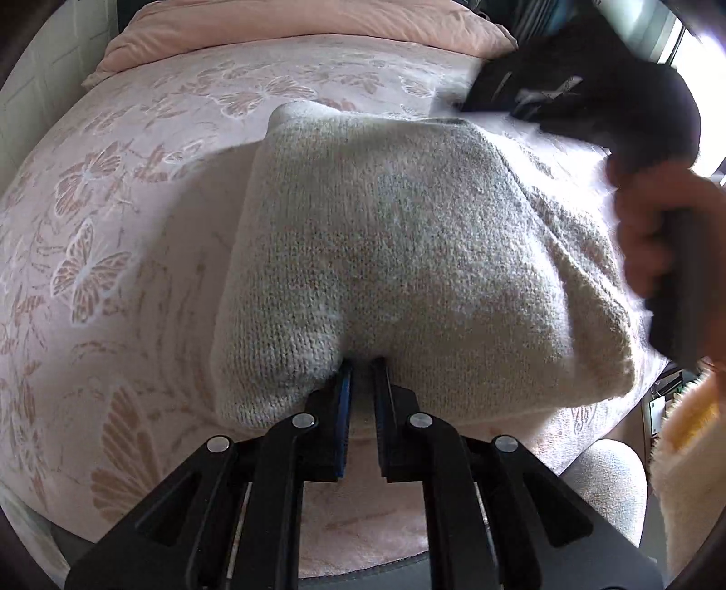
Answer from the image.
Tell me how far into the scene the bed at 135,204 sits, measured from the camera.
17.9 cm
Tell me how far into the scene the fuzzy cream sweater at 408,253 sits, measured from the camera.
12.7 cm
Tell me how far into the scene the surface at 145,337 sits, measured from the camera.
13.5 cm
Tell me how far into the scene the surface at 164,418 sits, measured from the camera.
11.8 cm
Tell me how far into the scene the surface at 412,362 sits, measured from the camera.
12.0 cm
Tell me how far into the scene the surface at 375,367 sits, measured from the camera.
11.4 cm
